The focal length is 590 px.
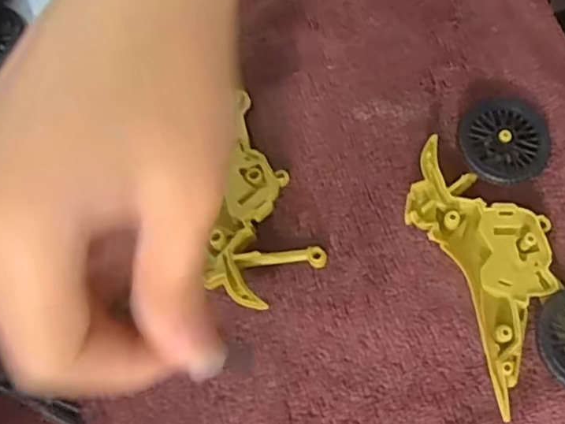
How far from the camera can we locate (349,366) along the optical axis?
226mm

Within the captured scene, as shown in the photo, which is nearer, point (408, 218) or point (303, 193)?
point (408, 218)

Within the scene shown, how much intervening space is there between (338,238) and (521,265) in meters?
0.075

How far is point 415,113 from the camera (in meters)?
0.254

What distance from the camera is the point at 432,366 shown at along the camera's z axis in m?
0.219

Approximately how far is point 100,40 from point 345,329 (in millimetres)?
134

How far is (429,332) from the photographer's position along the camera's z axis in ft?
0.727

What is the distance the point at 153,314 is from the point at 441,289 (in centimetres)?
11.1

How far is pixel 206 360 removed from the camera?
0.179 m

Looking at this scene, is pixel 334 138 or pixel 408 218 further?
pixel 334 138

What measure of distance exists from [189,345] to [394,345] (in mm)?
84

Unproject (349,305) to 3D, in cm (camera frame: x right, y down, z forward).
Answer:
(2.7, 3.7, 23.3)

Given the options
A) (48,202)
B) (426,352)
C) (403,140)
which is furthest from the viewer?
(403,140)

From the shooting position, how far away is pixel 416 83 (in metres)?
0.257

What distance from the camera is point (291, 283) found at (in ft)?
0.795

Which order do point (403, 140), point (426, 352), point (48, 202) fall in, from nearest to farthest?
point (48, 202), point (426, 352), point (403, 140)

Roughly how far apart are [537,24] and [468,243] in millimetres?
116

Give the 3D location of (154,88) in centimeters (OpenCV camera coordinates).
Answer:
(-3.1, -3.1, 15.6)

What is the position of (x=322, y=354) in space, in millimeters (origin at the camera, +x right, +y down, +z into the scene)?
(16, 55, 230)

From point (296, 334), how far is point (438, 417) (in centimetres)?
6.3

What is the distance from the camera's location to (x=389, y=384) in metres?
0.221

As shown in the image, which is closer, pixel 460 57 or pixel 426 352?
pixel 426 352

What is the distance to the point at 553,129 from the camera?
9.17 inches
